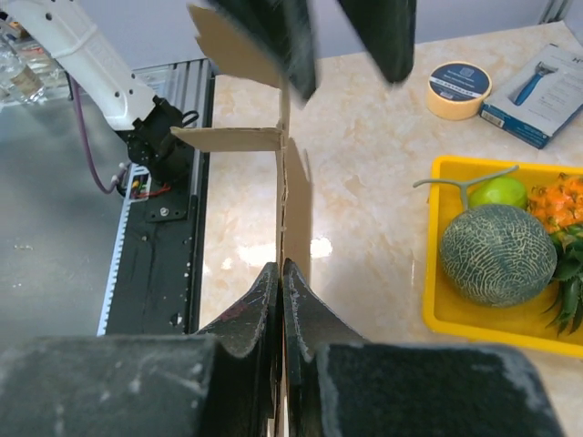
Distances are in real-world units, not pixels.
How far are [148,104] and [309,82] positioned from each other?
424 mm

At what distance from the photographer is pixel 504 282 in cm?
36.9

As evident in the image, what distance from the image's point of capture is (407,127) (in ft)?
2.019

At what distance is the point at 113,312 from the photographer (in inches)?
20.07

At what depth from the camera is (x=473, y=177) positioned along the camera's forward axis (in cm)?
50.0

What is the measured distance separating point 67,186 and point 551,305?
0.780 meters

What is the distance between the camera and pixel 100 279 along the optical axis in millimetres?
543

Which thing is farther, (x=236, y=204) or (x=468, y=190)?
(x=236, y=204)

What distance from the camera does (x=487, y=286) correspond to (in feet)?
1.238

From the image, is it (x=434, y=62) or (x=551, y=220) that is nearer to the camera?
(x=551, y=220)

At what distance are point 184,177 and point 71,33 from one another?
0.865 ft

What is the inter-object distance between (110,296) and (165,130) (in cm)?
25.7

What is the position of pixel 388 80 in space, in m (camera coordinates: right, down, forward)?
(0.044, -0.063, 0.159)

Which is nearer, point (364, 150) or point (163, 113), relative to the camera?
point (163, 113)

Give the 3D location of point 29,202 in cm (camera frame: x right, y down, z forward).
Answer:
(-47.6, -3.4, 64.2)

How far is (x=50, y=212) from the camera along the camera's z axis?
0.623m

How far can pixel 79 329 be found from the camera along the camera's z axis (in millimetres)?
508
